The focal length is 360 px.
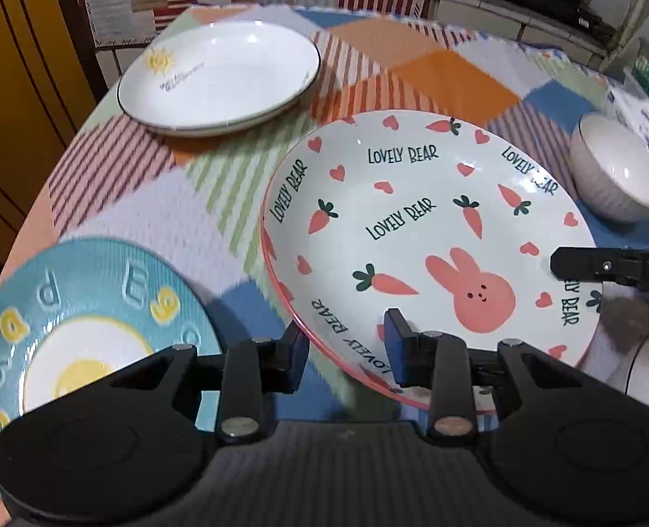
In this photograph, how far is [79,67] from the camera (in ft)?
1.39

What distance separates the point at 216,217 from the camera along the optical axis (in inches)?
10.18

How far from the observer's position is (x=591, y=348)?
217 millimetres

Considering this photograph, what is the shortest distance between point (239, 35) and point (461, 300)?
0.37 meters

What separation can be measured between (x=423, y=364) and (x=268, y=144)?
9.62 inches

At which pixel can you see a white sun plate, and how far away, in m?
(220, 76), 0.337 m

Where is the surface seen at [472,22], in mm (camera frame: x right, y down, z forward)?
(514, -843, 999)

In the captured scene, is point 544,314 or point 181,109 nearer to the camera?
point 544,314

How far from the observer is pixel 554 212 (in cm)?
20.5

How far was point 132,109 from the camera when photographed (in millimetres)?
279

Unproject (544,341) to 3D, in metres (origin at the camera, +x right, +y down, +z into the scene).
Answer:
(0.118, 0.044, 0.168)

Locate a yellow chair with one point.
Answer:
(3, 96)

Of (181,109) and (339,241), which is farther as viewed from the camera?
(181,109)

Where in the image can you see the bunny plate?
[430,237]

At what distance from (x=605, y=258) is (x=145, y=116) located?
367 mm

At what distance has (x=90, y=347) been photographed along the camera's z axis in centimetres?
19.7

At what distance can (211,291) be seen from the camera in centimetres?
23.1

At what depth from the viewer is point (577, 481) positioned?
0.04 meters

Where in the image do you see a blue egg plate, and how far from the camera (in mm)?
(81, 321), 204 mm

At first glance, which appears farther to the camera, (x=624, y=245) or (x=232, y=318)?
(x=624, y=245)

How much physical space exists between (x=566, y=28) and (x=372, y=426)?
1.53 m
